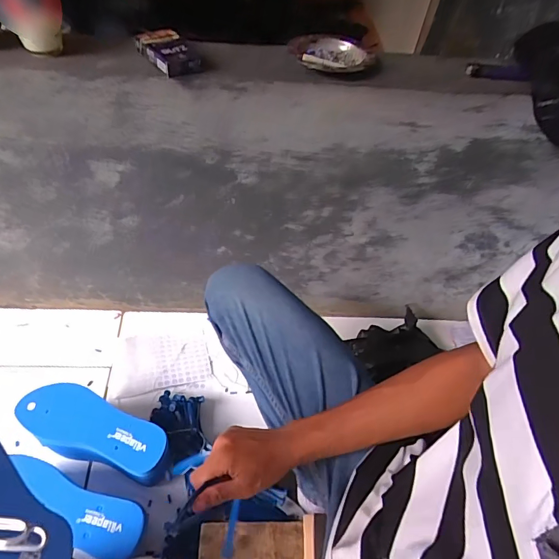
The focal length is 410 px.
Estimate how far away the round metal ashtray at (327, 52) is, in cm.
58.4
